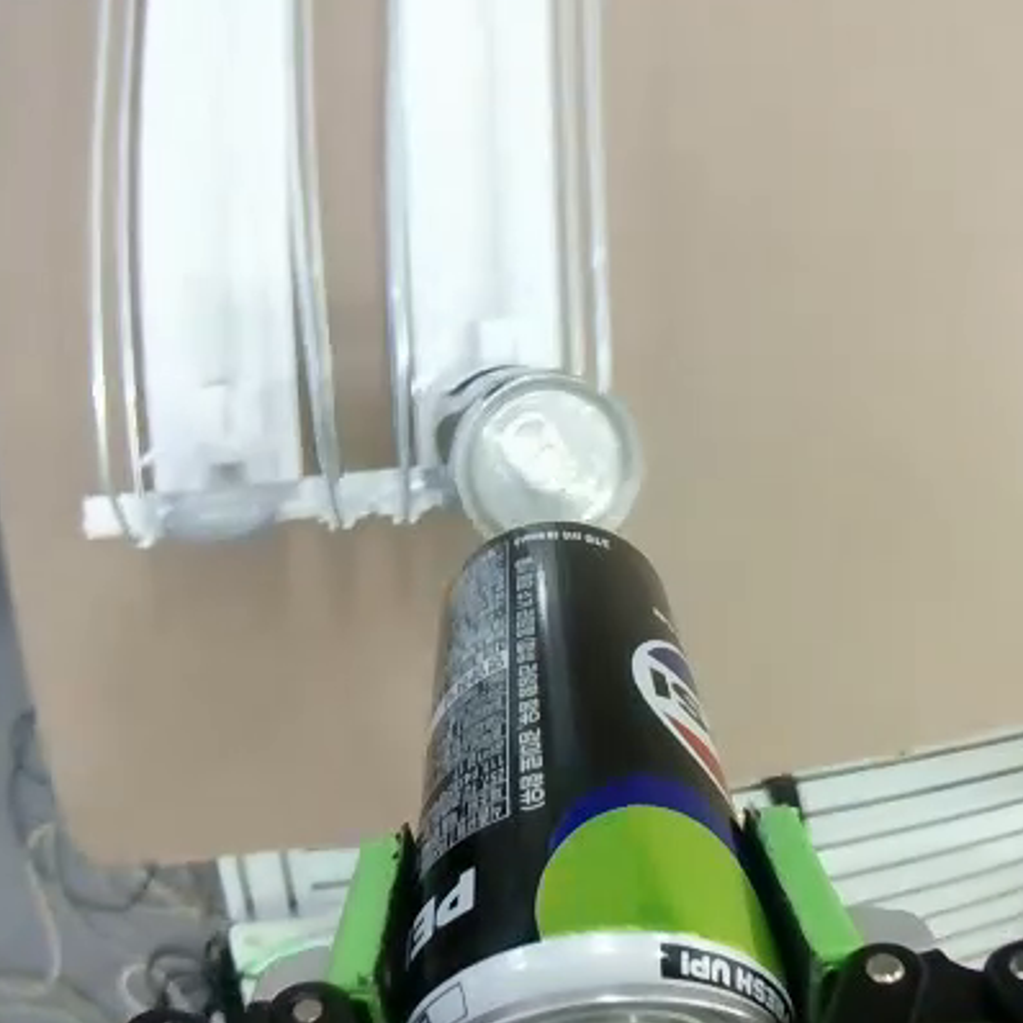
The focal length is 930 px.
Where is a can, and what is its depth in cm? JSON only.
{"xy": [600, 1003], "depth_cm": 9.4}
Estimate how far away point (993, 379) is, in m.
0.45
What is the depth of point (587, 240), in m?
0.40
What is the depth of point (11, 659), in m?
1.23
